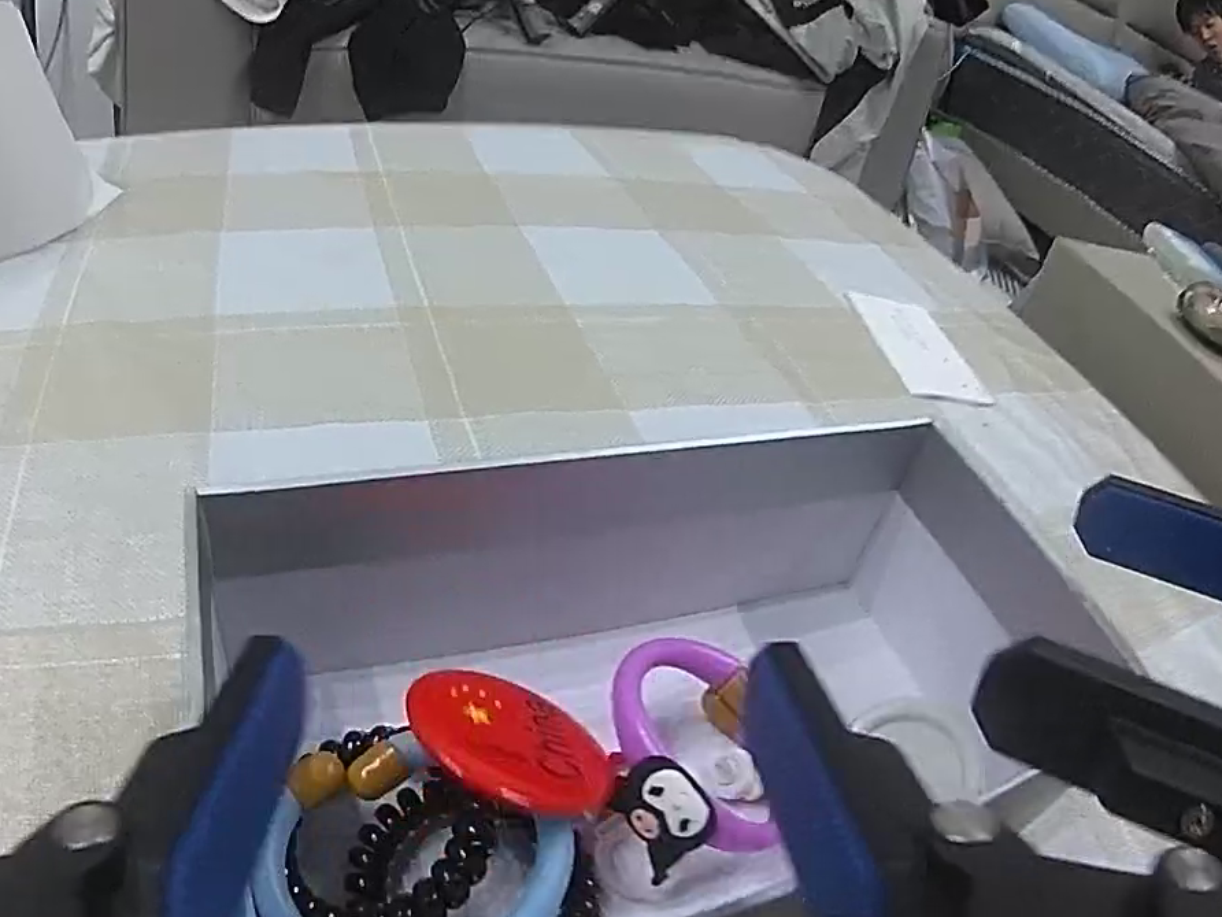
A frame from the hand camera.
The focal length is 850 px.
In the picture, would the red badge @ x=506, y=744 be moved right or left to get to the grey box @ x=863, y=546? right
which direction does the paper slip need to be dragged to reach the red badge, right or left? left
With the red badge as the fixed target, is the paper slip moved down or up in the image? down
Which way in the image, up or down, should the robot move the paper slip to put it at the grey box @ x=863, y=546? down
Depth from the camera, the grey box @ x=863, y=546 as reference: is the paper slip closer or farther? farther
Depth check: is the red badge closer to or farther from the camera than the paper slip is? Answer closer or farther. closer
